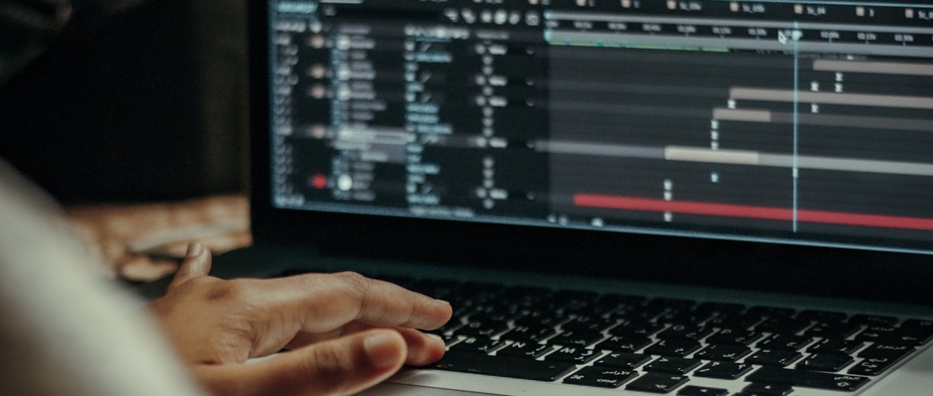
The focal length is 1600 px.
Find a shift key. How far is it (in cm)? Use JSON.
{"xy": [504, 366], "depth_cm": 41.7}
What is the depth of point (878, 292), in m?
0.475
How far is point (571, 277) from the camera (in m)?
0.512
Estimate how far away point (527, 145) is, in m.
0.502
